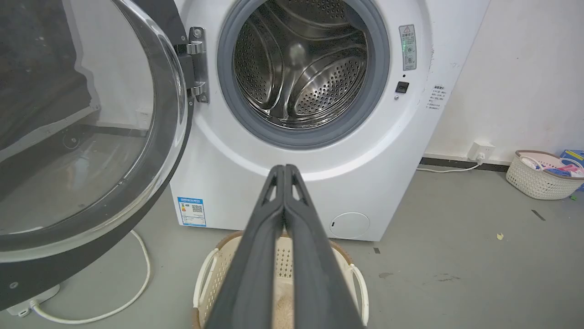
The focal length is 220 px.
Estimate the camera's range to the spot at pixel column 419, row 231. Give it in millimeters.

770 mm

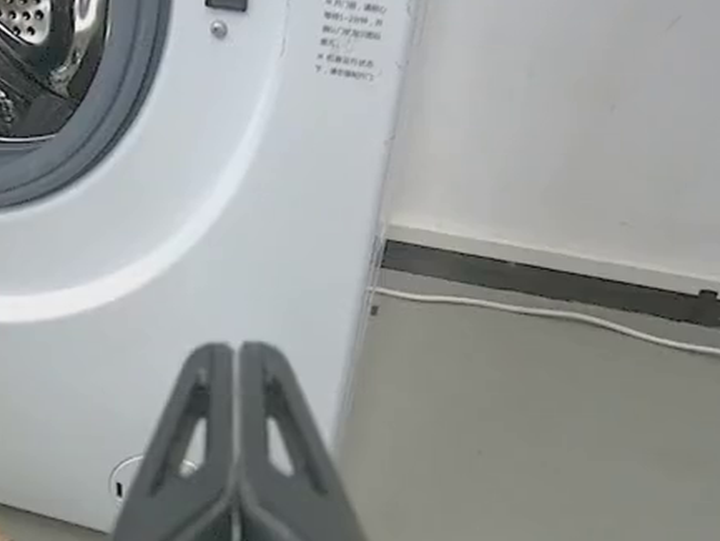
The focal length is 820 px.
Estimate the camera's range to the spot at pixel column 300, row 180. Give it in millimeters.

455 mm

